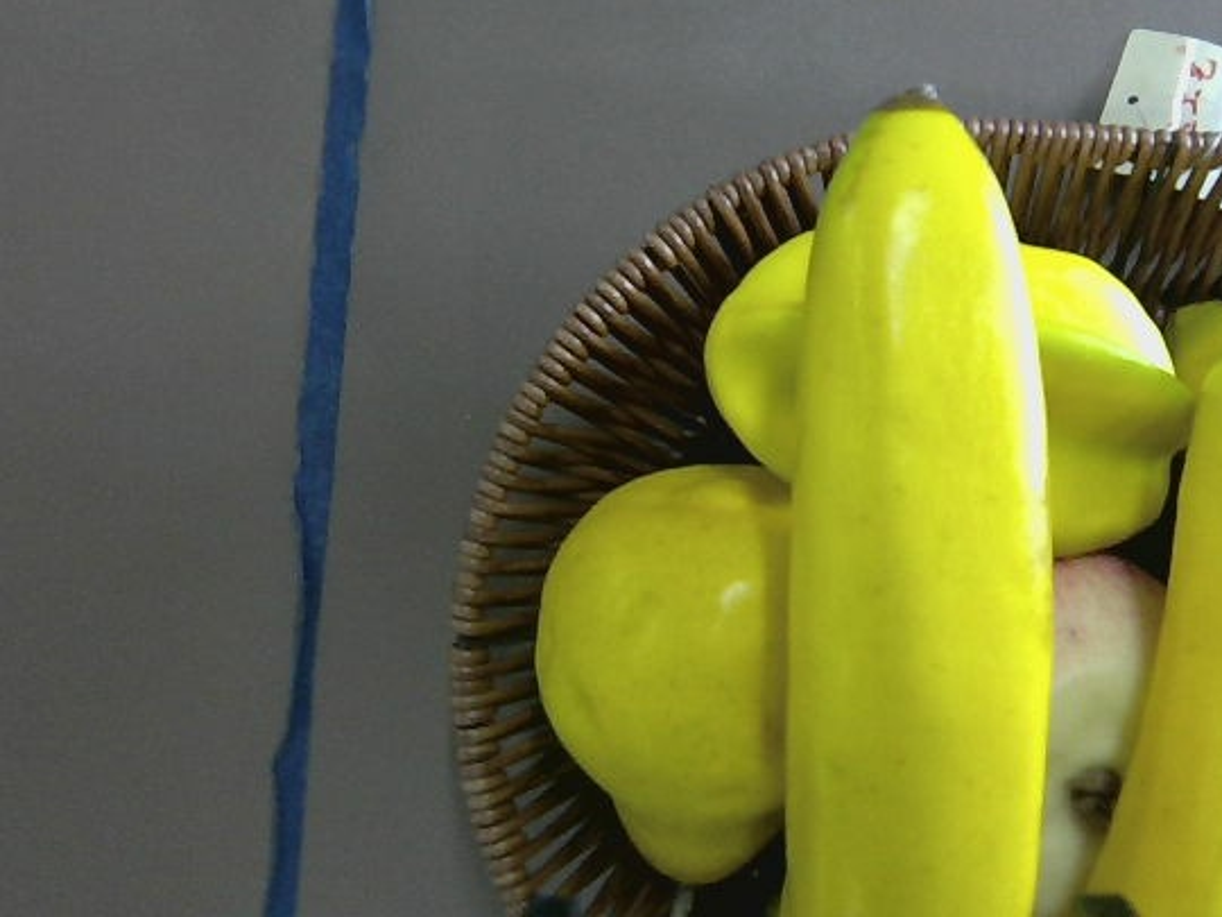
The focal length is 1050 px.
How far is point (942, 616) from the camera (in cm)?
15.1
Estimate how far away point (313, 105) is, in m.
0.27
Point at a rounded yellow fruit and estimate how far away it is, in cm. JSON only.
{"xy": [661, 616], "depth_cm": 18.5}
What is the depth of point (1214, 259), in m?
0.25
